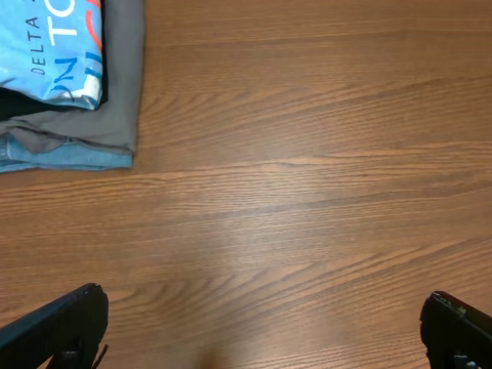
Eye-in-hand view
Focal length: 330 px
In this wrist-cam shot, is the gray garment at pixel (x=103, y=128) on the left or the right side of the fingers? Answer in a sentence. For the gray garment at pixel (x=103, y=128), it's left.
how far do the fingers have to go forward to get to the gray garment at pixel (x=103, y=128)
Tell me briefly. About 36.2 cm.
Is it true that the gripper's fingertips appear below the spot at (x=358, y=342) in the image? No.
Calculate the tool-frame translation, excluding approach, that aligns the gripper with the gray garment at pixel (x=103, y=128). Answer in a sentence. It's 22.0 cm left and 5.6 cm down.
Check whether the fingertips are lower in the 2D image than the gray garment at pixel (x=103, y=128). Yes.
